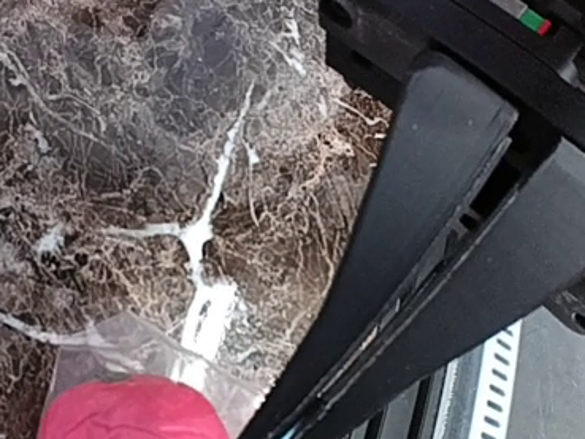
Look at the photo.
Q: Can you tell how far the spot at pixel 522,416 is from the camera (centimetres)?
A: 33.5 centimetres
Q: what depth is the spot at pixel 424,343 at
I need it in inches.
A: 3.4 inches
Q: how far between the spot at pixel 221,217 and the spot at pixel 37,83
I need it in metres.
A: 0.107 metres
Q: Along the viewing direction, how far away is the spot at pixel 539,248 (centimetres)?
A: 8.0 centimetres
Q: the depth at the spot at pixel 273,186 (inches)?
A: 11.0 inches
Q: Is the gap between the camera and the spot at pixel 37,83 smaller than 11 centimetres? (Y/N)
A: N
